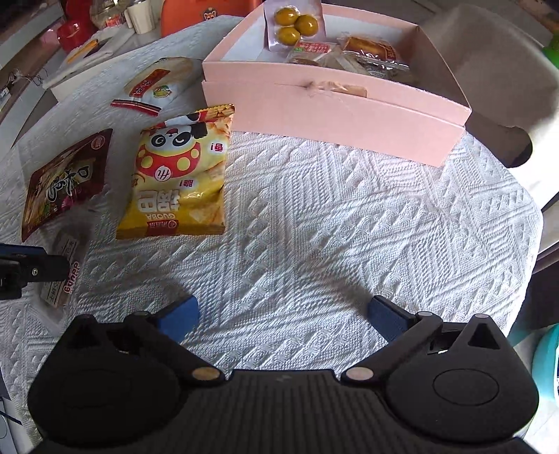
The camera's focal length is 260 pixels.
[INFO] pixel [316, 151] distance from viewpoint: 0.197 m
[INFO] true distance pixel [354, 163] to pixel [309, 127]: 0.045 m
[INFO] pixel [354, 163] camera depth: 0.191 m
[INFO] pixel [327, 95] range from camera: 0.158 m
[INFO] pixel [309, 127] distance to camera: 0.189 m
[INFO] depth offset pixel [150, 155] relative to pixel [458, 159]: -0.037 m
